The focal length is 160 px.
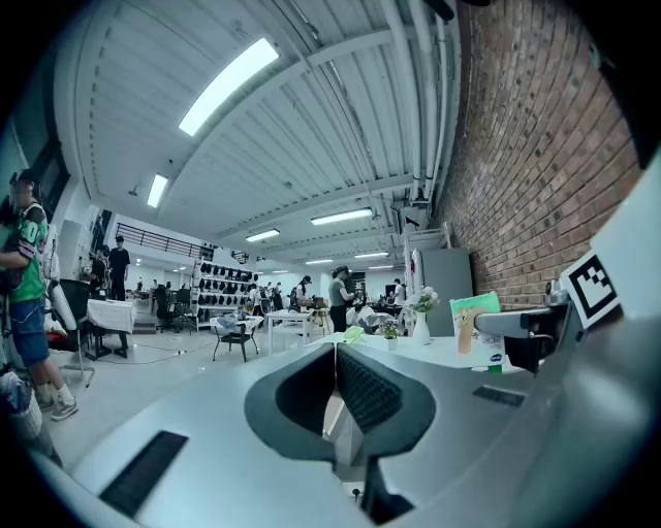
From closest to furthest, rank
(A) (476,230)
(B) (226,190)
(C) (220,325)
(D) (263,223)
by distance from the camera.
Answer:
(A) (476,230)
(C) (220,325)
(B) (226,190)
(D) (263,223)

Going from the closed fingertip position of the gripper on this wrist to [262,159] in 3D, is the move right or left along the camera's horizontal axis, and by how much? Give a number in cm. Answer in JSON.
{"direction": "left", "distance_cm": 100.6}

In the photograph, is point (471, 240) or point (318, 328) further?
point (318, 328)

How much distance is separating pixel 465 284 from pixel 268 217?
3.669 metres

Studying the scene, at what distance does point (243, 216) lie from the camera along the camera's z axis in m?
3.353

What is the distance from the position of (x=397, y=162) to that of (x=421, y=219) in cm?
135.1

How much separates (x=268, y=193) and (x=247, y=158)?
34.01 inches

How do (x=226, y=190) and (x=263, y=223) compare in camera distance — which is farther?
(x=263, y=223)

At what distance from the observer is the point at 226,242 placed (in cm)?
443.7

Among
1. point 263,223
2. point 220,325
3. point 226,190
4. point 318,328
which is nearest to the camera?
point 220,325

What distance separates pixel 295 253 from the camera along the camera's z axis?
16.123ft

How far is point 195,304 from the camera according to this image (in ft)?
10.672

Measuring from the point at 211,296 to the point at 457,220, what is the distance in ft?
17.754

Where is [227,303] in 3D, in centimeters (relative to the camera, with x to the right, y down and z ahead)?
(-309.6, 109.1, 399.9)

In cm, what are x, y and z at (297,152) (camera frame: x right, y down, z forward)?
(-47.5, -152.1, 177.5)

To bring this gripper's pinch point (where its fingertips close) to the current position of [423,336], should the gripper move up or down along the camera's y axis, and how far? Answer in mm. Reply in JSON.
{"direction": "down", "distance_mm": 373}

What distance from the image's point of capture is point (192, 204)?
8.599ft

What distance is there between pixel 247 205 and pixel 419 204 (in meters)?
3.376

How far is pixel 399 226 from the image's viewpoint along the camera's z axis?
331.4 cm

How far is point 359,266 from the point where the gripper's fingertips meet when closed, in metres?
4.794

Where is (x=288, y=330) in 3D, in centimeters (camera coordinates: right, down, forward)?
(-62.4, 88.9, 203.0)

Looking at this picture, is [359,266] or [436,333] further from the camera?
[359,266]

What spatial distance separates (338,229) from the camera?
422.6 centimetres

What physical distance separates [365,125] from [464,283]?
2.005 metres

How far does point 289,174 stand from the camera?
7.191 ft

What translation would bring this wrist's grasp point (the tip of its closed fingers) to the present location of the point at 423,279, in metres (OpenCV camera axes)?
(0.883, 0.081, 1.312)

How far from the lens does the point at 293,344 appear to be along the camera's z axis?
2.979 meters
